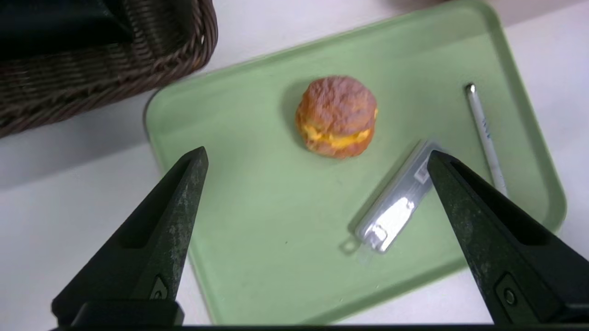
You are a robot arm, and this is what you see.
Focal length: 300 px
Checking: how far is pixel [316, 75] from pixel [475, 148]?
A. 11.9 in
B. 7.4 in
B
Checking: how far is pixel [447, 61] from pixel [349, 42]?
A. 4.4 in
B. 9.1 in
A
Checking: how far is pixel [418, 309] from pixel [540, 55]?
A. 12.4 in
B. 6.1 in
A
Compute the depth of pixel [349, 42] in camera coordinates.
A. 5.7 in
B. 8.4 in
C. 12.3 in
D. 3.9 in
C
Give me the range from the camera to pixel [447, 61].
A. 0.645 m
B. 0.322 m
B
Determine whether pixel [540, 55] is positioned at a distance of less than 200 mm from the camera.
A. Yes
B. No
B
